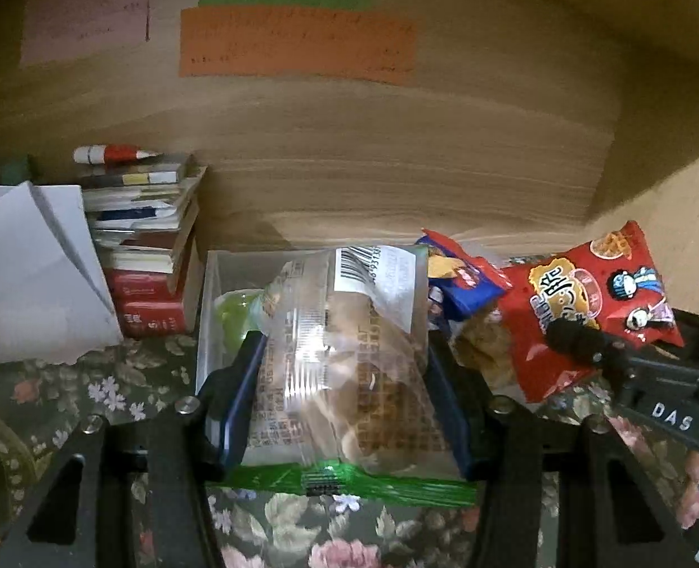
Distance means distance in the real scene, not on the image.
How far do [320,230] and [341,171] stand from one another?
67mm

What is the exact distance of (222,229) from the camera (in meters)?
0.33

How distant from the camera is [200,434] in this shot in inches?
2.87

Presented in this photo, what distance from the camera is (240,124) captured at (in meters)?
0.27

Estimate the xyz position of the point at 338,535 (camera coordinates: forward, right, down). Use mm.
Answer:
(169, -6, 155)

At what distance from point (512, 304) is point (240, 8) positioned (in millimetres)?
293

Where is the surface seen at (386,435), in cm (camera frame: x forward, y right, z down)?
(9.1, 1.1, 4.3)

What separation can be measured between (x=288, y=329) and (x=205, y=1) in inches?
10.37

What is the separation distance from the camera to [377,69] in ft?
0.83

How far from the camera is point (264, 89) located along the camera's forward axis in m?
0.25

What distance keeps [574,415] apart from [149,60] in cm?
47.9

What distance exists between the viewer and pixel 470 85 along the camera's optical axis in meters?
0.28

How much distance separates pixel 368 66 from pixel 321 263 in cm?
22.1

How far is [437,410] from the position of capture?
0.09m

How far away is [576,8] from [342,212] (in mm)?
349

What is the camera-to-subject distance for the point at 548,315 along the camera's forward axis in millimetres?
171

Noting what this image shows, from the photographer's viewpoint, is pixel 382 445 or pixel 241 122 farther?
pixel 241 122

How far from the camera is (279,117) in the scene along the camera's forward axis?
10.56 inches

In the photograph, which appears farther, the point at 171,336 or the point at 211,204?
the point at 211,204

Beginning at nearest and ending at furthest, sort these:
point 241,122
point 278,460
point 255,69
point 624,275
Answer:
point 278,460 → point 624,275 → point 255,69 → point 241,122

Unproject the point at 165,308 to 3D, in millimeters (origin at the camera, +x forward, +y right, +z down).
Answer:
(248, -147, 22)

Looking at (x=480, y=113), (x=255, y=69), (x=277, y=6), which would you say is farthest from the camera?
(x=480, y=113)

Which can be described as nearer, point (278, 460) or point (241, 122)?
point (278, 460)
